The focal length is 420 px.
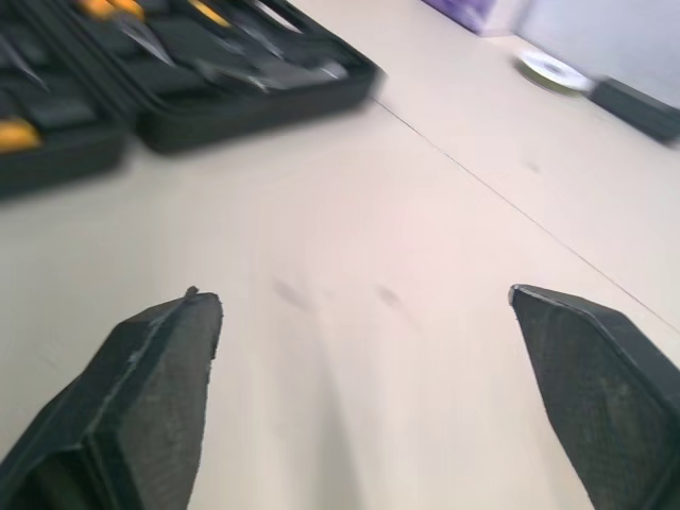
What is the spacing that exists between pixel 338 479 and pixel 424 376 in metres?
0.058

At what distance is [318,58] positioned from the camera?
1.091ft

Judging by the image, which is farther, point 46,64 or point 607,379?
point 46,64

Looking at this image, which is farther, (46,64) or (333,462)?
(46,64)

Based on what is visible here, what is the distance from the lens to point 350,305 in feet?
0.650

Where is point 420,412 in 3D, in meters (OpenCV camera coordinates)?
(0.034, 0.064, 0.169)

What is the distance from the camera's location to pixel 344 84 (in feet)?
0.996

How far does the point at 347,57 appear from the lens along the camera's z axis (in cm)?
33.8

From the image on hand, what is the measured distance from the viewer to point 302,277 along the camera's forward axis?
0.202 m

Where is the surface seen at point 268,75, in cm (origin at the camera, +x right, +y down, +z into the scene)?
(-4.9, -12.8, 29.4)

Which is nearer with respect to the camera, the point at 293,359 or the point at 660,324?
the point at 293,359

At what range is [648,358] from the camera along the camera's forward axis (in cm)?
6.1

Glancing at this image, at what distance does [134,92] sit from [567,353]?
0.806 ft

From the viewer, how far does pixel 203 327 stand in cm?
8.7

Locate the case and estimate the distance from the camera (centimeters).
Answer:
(159, 75), 25.6 centimeters

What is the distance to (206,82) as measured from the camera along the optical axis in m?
0.267

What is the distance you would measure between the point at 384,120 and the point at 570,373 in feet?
0.964

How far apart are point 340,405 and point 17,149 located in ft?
0.587
